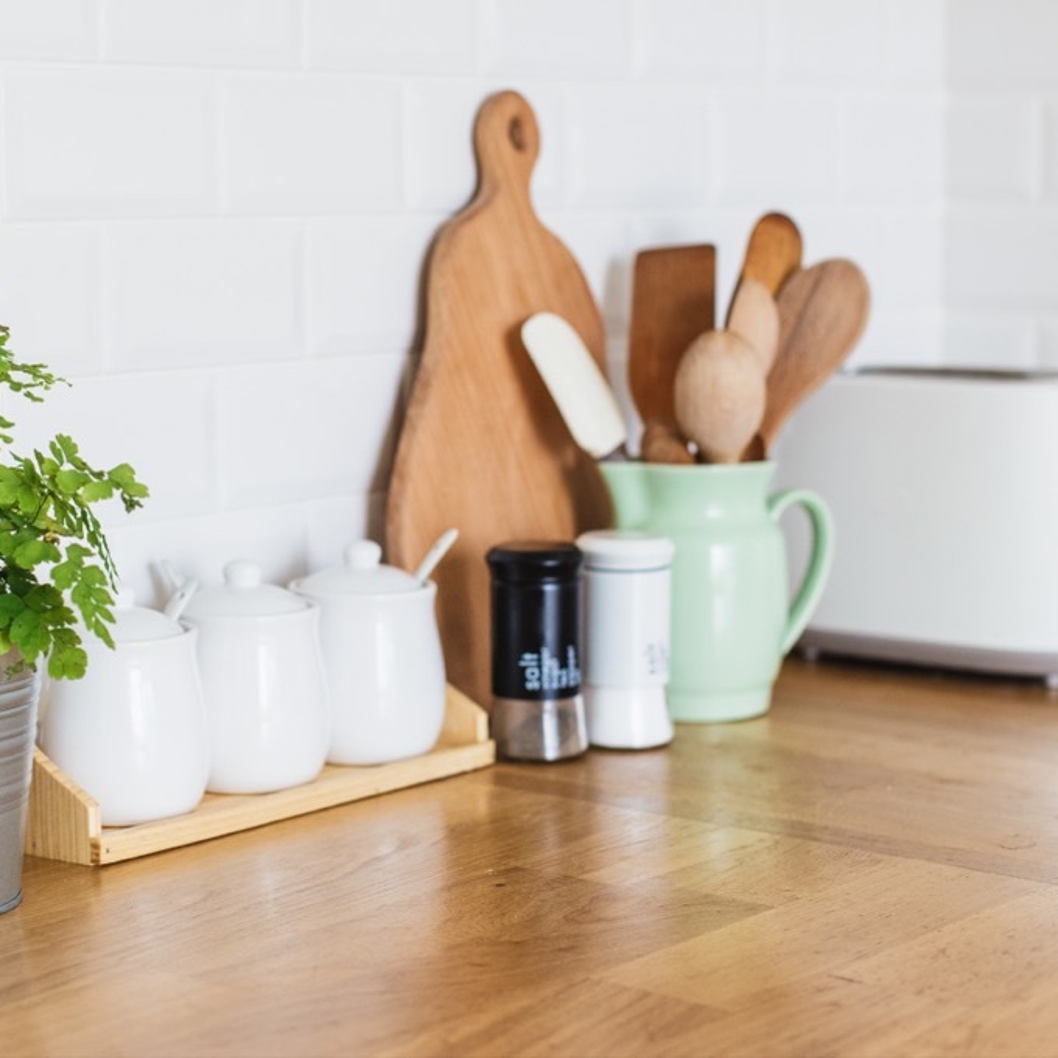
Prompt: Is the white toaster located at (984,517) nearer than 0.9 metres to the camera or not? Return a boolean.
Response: False

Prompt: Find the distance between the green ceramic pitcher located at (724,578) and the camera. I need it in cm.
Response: About 203.4 centimetres

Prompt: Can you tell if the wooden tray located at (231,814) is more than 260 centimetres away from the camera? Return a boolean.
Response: False

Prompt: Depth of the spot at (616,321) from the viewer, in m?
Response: About 2.191 metres

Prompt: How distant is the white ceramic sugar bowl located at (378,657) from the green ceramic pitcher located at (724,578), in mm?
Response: About 259 millimetres

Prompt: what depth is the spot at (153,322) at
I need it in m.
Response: About 1.895 metres

